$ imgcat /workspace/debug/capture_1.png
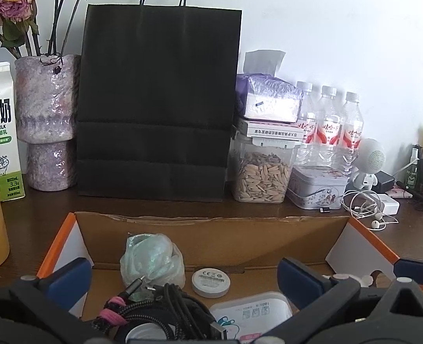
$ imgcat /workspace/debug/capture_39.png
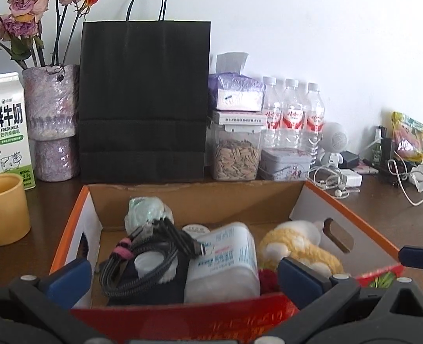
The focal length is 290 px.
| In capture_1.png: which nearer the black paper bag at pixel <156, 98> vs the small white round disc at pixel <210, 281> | The small white round disc |
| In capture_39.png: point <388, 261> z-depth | 261 millimetres |
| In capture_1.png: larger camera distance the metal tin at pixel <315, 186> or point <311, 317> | The metal tin at pixel <315, 186> |
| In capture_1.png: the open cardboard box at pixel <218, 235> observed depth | 308 millimetres |
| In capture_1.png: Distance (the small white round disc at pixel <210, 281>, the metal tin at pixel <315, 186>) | 304 millimetres |
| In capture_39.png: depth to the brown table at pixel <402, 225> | 470 millimetres |
